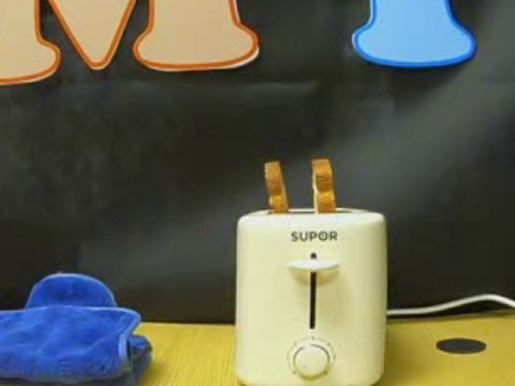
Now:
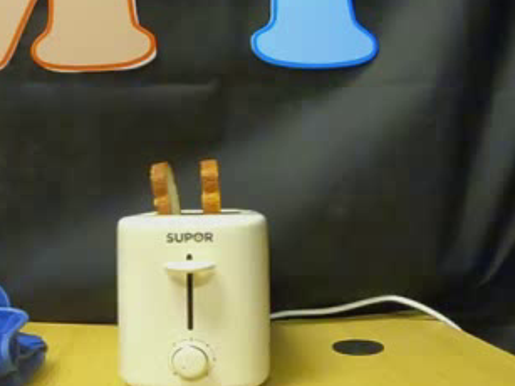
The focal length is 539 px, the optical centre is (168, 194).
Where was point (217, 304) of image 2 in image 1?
[338, 303]
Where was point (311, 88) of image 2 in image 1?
[412, 86]
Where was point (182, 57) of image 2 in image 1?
[284, 56]
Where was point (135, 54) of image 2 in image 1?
[237, 52]
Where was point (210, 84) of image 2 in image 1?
[312, 83]
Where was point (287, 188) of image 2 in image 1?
[393, 187]
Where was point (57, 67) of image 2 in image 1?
[160, 66]
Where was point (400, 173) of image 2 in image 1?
[500, 172]
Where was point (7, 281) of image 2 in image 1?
[111, 280]
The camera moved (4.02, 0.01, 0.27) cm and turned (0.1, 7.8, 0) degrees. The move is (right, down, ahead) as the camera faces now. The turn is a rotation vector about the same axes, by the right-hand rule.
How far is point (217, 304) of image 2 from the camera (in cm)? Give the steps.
In image 1: (338, 303)
Lens distortion: too large to triangulate
Estimated depth: about 41.5 cm
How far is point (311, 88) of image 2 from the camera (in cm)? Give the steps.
In image 1: (412, 86)
Lens distortion: too large to triangulate
Estimated depth: about 65.5 cm
